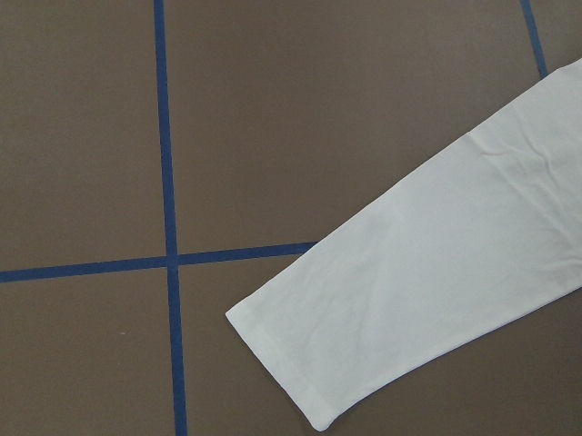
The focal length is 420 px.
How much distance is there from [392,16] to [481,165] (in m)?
0.186

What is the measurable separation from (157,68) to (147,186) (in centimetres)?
12.3

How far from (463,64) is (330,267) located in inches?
10.30

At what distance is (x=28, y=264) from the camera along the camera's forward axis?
0.378 meters

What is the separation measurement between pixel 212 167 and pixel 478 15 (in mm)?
335

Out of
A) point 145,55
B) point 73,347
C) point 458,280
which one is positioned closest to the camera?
point 73,347

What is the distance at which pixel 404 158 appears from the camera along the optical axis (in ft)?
1.385

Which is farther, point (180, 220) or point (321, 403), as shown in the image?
point (180, 220)

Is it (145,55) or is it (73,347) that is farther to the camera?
(145,55)

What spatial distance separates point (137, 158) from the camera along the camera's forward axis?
0.404 metres

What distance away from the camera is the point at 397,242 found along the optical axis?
40.2cm

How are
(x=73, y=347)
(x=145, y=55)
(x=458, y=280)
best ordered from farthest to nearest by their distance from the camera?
(x=145, y=55), (x=458, y=280), (x=73, y=347)

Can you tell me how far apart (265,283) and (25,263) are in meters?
0.216

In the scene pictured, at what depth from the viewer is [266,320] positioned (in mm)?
380

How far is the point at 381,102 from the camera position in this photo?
0.433 meters

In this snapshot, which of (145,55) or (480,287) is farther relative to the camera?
(145,55)

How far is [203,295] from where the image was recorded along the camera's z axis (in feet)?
1.254

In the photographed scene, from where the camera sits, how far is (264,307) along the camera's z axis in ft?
1.255

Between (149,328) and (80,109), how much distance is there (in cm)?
22.2

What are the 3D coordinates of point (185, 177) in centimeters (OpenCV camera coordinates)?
(-10.1, -4.1, 40.4)

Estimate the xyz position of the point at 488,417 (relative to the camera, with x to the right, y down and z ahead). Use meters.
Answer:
(0.176, 0.176, 0.377)

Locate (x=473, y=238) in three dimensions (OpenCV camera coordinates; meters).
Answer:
(0.175, 0.017, 0.408)

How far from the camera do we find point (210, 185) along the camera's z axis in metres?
0.403
